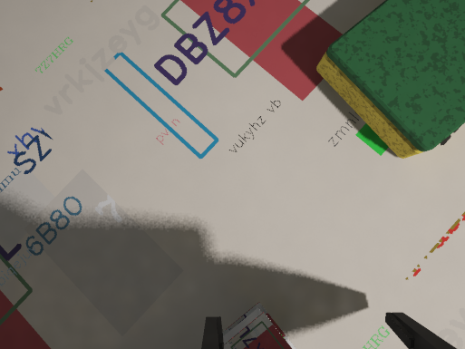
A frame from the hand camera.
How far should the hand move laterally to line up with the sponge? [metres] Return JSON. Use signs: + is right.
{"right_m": 0.051}
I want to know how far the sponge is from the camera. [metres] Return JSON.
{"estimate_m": 0.155}
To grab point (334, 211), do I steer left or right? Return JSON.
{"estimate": "right"}
